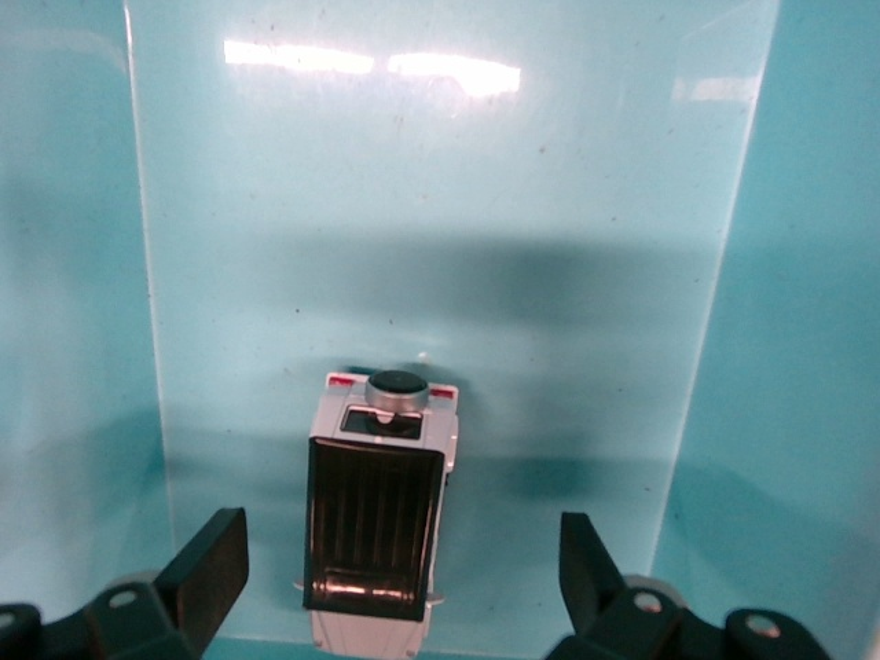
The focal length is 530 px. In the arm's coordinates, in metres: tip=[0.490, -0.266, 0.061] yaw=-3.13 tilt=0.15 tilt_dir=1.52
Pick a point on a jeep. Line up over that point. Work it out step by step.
Jeep: pixel (378, 510)
Spot straight below the gripper: (409, 510)
Gap right in the image ≈ -0.010 m
Gap up in the image ≈ 0.000 m
Image right, in the arm's axes = (cos(yaw), sin(yaw)) = (cos(-3.13), sin(-3.13)) = (-1.000, -0.012)
Image up, in the arm's axes = (-sin(yaw), cos(yaw)) = (0.012, -1.000)
Move = gap right · image right + gap up · image up = -0.010 · (-1.000, -0.012) + 0.000 · (0.012, -1.000) = (0.010, 0.000) m
Goal = tip + move = (0.490, -0.266) + (0.010, 0.000) = (0.500, -0.266) m
Length of the move = √(0.010² + 0.000²) = 0.010 m
Lined up to begin with (within 0.02 m)? 0.010 < 0.02, so yes
